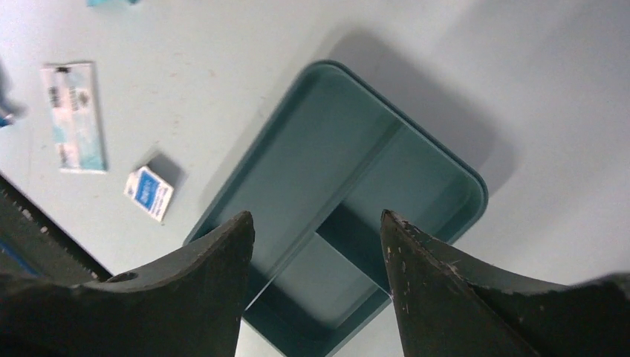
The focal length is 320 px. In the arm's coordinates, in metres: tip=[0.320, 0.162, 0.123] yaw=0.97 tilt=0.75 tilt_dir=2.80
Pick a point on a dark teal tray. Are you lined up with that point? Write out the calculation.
Dark teal tray: pixel (342, 161)
Going straight down, the gripper lands at: (350, 179)
Error right in the image ≈ -0.006 m
Error up in the image ≈ 0.014 m
Image right, in the arm's axes = (cos(yaw), sin(yaw)) = (cos(0.97), sin(0.97)) = (0.565, 0.825)
Image up, in the arm's axes = (-sin(yaw), cos(yaw)) = (-0.825, 0.565)
Move = error right · image right + error up · image up = -0.006 · (0.565, 0.825) + 0.014 · (-0.825, 0.565) = (-0.015, 0.003) m
Target = tip + move = (0.320, 0.162) + (-0.015, 0.003) = (0.305, 0.165) m
Distance to move = √((-0.015)² + 0.003²) = 0.015 m
Lined up (within 0.02 m)? 0.015 < 0.02, so yes
